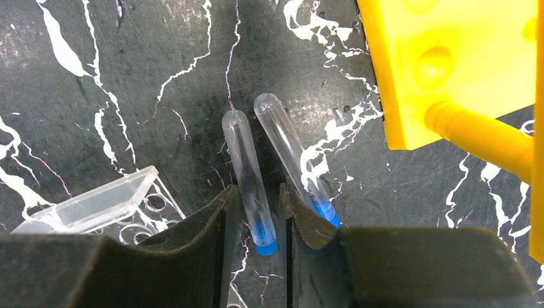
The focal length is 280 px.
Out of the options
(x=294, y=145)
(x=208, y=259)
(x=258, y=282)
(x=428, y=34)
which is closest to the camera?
(x=208, y=259)

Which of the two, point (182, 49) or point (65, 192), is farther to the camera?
point (65, 192)

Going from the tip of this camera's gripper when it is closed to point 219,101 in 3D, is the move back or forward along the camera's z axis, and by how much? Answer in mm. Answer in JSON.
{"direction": "back", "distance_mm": 19}

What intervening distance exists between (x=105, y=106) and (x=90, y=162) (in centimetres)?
3.1

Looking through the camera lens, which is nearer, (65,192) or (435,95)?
(435,95)

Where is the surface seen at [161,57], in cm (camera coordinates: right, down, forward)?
(-4.8, -4.3, 12.0)

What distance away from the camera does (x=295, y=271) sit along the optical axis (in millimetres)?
78

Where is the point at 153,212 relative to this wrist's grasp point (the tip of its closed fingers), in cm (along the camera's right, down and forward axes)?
(-5.7, 1.3, 0.3)

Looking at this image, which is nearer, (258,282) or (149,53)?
(149,53)

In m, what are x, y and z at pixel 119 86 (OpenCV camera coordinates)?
(-0.069, -0.031, 0.124)

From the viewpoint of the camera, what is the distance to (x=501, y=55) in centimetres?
11.7

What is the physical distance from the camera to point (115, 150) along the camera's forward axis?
5.38 inches

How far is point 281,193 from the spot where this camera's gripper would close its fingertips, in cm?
1.8

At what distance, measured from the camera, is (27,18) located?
110 millimetres

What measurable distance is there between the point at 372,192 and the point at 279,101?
0.08 metres

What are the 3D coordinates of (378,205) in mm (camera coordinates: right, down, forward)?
(63, 29, 165)

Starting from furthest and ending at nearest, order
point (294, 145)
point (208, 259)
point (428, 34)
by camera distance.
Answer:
point (294, 145) > point (428, 34) > point (208, 259)

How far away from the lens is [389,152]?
0.15 meters

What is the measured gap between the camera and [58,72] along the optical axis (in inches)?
4.70

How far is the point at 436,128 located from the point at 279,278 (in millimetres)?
131

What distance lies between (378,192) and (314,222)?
87mm

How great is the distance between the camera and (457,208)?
0.17 metres

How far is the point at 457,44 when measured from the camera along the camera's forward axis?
0.374 ft

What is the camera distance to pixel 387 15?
0.354ft

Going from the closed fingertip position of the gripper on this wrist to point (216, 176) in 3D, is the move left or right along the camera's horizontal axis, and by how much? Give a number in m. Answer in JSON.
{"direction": "left", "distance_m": 0.022}

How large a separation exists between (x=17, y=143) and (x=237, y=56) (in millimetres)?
113

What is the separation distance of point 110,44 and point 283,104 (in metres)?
0.08
